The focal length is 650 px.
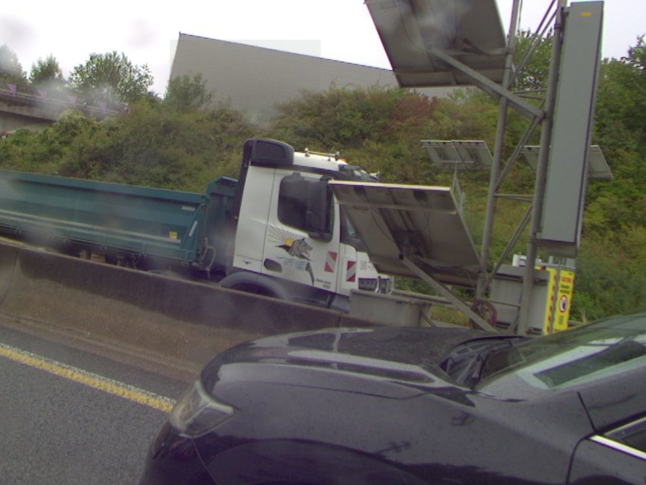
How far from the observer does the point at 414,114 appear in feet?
128

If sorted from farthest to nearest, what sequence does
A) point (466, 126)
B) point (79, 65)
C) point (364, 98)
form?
point (79, 65) → point (364, 98) → point (466, 126)

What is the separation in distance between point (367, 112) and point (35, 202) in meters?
31.8

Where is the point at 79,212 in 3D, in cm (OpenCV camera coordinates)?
(-430, -51, 1103)

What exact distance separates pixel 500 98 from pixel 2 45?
66934 millimetres

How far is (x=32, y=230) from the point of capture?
11.4 metres

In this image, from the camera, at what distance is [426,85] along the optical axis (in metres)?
7.92

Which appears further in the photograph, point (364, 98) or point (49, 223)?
point (364, 98)

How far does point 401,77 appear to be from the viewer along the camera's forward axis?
7.98 m

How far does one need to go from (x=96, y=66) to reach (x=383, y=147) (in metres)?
36.7

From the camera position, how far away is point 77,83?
195 feet

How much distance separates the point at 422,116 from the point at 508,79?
32.5 m

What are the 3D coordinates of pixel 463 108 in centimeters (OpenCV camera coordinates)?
(777, -730, 3849)

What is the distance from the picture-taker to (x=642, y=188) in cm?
3122

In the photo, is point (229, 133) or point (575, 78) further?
point (229, 133)

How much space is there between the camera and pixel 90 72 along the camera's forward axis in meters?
60.2

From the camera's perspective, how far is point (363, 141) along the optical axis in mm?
40644

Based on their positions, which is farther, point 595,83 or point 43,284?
point 43,284

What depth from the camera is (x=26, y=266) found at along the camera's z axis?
7.15 meters

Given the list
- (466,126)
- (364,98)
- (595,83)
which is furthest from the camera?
(364,98)

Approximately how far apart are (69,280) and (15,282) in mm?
816

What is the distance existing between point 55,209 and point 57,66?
5863cm

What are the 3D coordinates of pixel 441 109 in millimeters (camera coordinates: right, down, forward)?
(6634, -7395, 39005)
